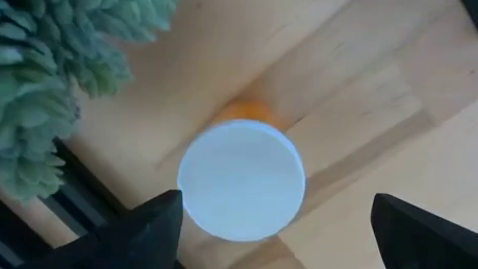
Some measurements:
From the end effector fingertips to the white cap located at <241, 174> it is 1.7 centimeters.
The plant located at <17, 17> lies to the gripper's left.
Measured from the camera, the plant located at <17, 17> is 6.8 centimeters away.
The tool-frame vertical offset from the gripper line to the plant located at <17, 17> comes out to 5.8 centimeters up.
